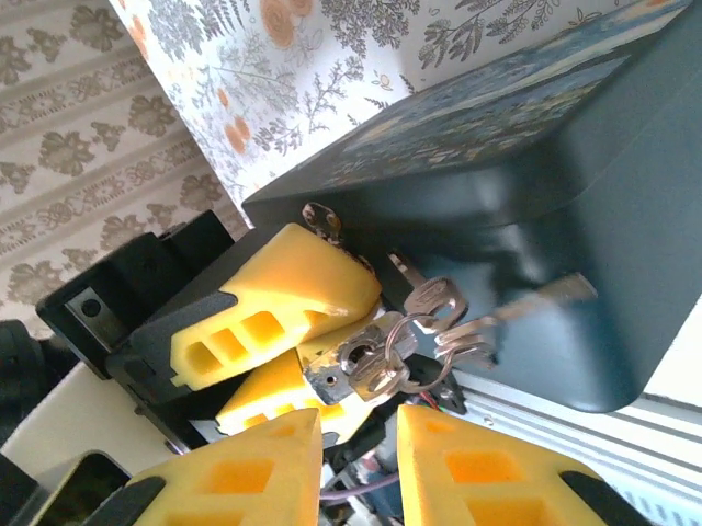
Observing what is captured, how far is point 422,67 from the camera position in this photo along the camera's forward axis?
0.255m

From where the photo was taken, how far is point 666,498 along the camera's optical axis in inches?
12.26

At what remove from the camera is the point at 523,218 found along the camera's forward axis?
0.284 ft

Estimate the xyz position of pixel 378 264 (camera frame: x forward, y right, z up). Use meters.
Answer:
(0.131, 0.008, -0.001)

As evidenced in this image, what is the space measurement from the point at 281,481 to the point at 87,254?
2.284 feet

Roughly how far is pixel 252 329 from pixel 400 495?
0.804 metres

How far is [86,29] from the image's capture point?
63.1cm

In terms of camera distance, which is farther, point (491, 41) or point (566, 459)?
point (491, 41)

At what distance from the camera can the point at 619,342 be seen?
0.322 feet

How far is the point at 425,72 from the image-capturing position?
0.840 feet

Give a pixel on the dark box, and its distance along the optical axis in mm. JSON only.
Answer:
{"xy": [527, 186], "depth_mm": 84}

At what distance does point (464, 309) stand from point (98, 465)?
0.373ft

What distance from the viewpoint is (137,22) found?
54.6cm

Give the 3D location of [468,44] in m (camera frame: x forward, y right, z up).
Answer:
(0.224, 0.060, 0.115)

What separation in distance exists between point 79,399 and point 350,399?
3.57 inches

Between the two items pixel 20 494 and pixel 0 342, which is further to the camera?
pixel 0 342

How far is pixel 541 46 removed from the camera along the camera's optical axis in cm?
17.9

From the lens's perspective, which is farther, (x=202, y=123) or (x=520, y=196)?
(x=202, y=123)
